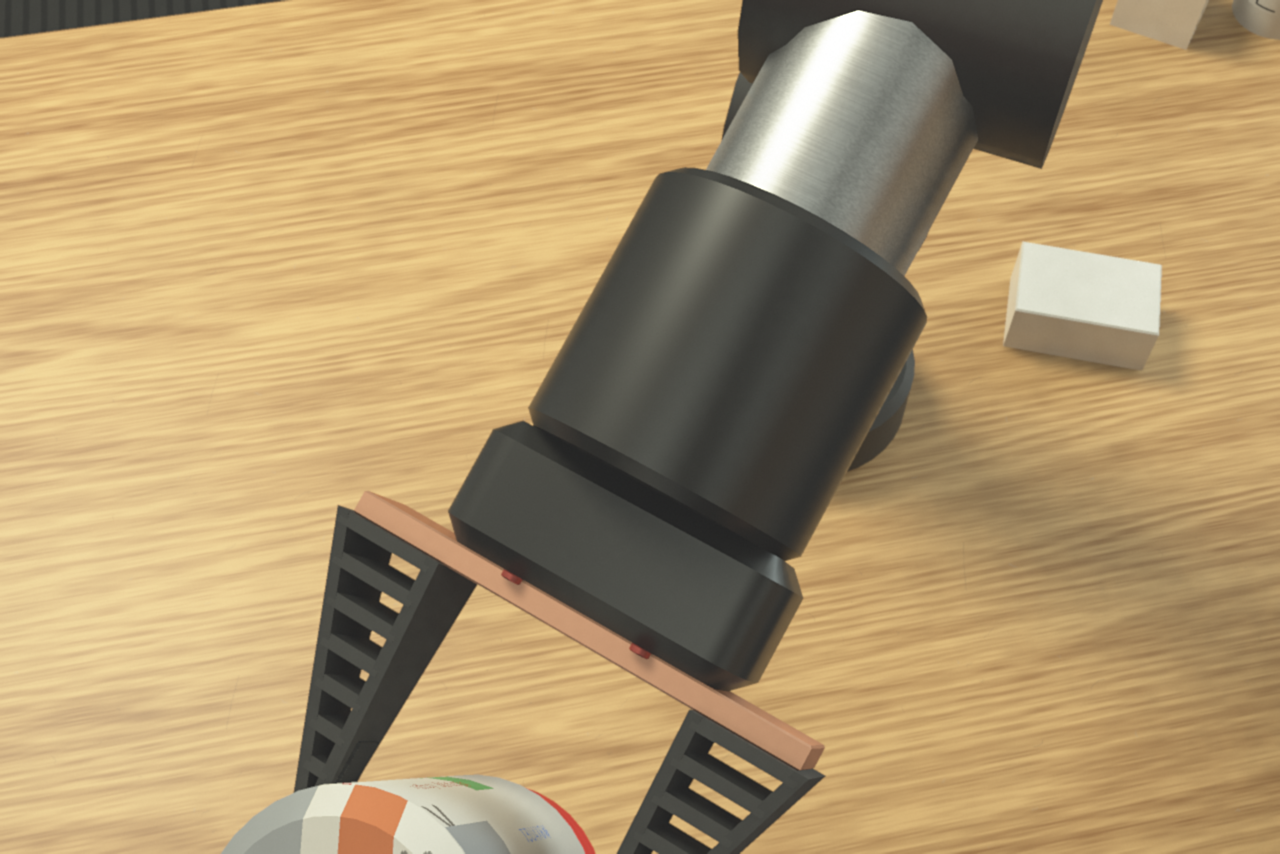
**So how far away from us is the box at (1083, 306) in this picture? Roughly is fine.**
27 inches

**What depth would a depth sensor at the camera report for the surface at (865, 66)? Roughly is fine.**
13 inches

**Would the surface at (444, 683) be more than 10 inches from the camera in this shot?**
yep

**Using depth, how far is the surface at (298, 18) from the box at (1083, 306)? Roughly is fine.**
17 inches

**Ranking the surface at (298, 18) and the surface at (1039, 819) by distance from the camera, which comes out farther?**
the surface at (298, 18)

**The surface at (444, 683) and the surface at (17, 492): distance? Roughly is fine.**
8 inches

